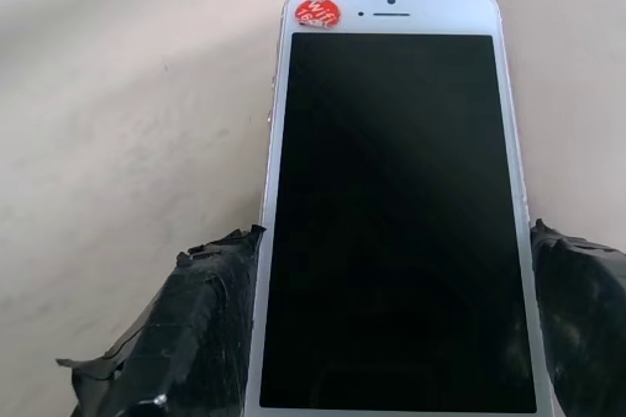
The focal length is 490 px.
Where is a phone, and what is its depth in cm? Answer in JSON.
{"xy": [399, 391], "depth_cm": 8.8}
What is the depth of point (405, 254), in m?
0.099
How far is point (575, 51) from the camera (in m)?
0.129
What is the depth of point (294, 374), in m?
0.090
